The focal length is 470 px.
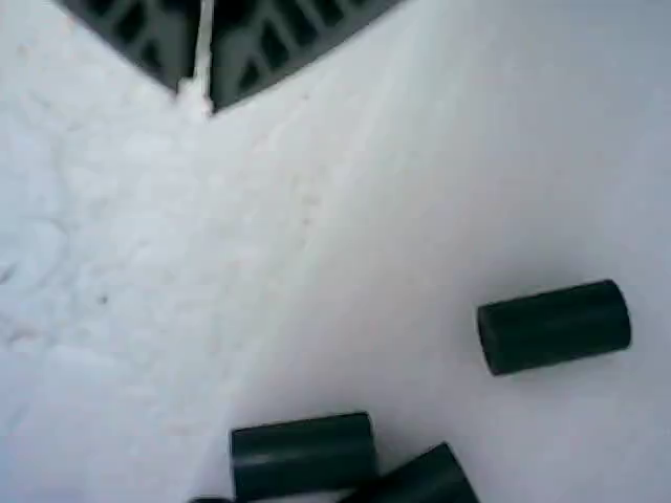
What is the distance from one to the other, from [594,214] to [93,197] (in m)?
0.294

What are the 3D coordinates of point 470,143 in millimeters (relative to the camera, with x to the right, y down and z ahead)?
(85, -61, 289)

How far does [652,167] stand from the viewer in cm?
28.7

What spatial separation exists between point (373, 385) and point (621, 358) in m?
0.141

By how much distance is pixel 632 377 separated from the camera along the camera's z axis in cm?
26.9

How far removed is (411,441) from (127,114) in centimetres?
24.9

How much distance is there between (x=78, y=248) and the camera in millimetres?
271

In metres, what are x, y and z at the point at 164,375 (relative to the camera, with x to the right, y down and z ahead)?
(-0.090, 0.072, 0.260)

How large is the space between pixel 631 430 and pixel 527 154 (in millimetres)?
166

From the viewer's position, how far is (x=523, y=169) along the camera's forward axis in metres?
0.286

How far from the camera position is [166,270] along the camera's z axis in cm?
27.1

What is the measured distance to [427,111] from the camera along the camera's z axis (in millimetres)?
292

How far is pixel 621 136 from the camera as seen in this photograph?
290mm

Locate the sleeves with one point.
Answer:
[554, 326]

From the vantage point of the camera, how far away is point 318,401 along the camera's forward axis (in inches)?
10.22
